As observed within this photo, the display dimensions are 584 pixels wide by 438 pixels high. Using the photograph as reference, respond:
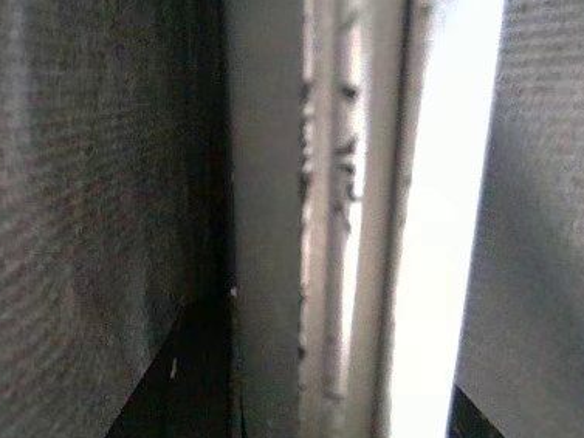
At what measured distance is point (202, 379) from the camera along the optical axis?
69 mm

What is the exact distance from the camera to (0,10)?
0.197ft

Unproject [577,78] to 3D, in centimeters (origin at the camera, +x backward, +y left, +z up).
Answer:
(-9.9, -4.4, 2.2)

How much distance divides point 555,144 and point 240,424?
0.068 meters

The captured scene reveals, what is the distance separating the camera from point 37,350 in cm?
7.2

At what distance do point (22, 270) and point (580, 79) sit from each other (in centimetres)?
8.6

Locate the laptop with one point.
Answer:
(271,184)

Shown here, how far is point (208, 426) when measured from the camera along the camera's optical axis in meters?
0.064

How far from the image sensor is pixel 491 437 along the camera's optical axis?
0.238 feet

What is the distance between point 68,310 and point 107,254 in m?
0.011

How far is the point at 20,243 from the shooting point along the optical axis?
0.066 metres

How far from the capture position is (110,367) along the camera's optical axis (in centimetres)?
9.0

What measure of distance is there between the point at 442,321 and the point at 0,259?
0.046m

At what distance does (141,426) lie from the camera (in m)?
0.064

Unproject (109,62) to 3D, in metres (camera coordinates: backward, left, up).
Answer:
(-0.081, 0.025, 0.021)
